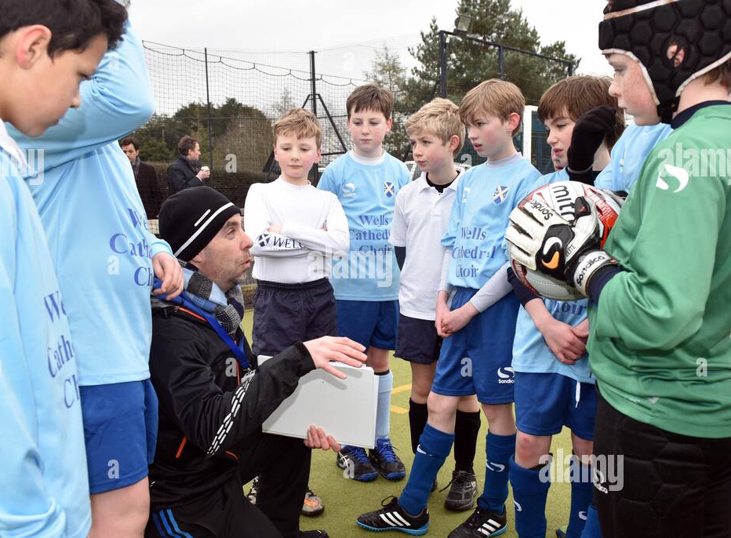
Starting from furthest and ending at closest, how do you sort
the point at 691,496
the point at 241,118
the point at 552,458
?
1. the point at 241,118
2. the point at 552,458
3. the point at 691,496

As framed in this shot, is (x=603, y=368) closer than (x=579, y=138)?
Yes

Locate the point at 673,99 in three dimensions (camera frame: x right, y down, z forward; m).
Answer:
(0.76, -0.42, 1.70)

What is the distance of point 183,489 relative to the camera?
2158mm

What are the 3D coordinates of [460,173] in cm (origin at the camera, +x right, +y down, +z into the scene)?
(51, -52, 369)

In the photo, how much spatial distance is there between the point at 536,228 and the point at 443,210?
1728mm

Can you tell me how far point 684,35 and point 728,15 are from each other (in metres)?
0.11

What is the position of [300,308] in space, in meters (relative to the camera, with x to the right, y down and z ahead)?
(-0.36, 0.22, 3.69)

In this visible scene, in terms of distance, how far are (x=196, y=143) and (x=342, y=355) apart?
324 inches

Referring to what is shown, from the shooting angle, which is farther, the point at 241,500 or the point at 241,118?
the point at 241,118

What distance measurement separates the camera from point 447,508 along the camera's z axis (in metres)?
3.41

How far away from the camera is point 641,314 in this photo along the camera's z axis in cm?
151

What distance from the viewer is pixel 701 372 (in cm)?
161

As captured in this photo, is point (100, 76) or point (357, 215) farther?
point (357, 215)

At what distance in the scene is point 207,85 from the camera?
12850 millimetres

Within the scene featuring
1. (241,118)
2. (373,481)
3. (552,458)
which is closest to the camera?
(552,458)

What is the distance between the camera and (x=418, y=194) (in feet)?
12.3

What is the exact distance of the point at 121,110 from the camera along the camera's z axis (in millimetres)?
1758

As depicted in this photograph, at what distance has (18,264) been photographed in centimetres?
122

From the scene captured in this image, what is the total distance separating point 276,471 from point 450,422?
0.90 m

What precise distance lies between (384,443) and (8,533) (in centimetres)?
296

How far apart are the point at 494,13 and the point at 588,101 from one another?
36.6 m

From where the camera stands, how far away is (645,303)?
1.51 m
